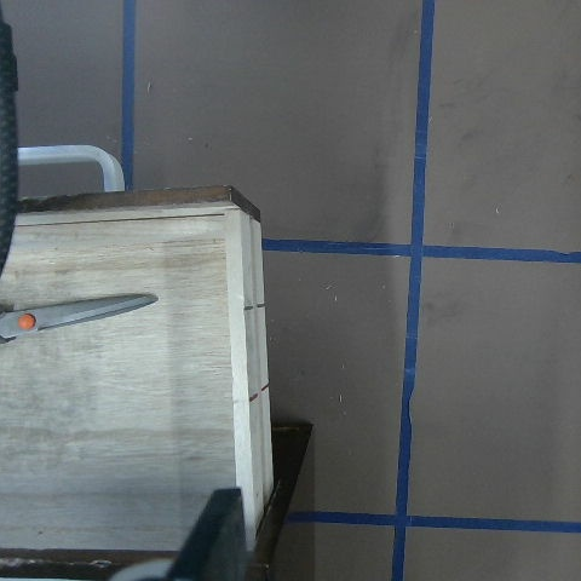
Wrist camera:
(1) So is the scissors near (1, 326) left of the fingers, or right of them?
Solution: left
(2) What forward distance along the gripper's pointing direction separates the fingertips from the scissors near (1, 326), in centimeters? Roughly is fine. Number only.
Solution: 20
